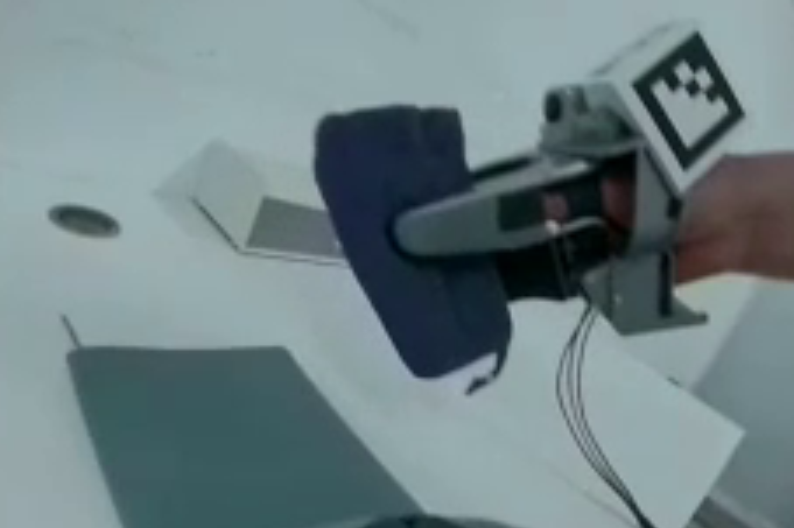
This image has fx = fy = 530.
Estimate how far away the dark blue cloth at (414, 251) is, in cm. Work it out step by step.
True size ≈ 13.5 cm
Edges: (378, 111), (445, 371)
Apparent size = √((445 − 378)² + (371 − 111)²) = 268 px
Depth = focal length × true size / apparent size = 530 × 13.5 / 268 = 26.7 cm
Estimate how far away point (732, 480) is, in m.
2.59
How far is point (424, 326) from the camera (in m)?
0.26
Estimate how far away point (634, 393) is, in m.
0.70
